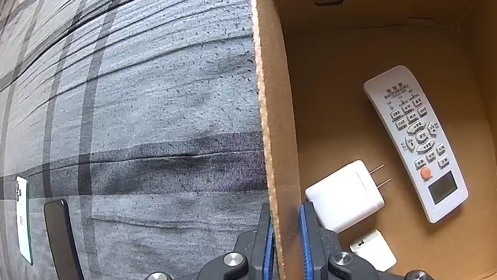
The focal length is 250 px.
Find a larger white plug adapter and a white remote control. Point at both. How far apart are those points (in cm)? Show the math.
Larger white plug adapter: at (346, 196), depth ≈ 17.7 cm
White remote control: at (398, 98), depth ≈ 18.5 cm
Offset across the image ≈ 8.9 cm
Depth offset = 18.5 − 17.7 = 0.8 cm
Total distance = √(offset across the image² + depth offset²) = √(8.9² + 0.8²) = 8.9 cm
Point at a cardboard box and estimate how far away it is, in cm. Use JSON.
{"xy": [344, 7], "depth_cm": 19.2}
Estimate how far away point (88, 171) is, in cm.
24.1
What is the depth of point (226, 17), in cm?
24.4
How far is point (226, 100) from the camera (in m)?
0.23
